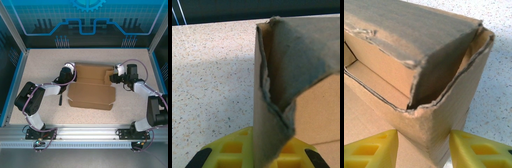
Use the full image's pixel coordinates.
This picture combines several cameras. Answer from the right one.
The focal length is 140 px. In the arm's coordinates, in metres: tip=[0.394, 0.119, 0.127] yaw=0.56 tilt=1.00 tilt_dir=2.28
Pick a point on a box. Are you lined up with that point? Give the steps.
Box: pixel (442, 115)
Going straight down, the gripper lands at: (423, 136)
Error right in the image ≈ 0.016 m
Error up in the image ≈ 0.005 m
Image right, in the arm's axes = (cos(yaw), sin(yaw)) = (cos(0.56), sin(0.56)) = (0.847, 0.531)
Image up, in the arm's axes = (-sin(yaw), cos(yaw)) = (-0.531, 0.847)
Move = error right · image right + error up · image up = 0.016 · (0.847, 0.531) + 0.005 · (-0.531, 0.847) = (0.011, 0.013) m
Goal = tip + move = (0.394, 0.119) + (0.011, 0.013) = (0.405, 0.132) m
Length of the move = √(0.011² + 0.013²) = 0.017 m
Lined up (within 0.02 m)? 0.017 < 0.02, so yes
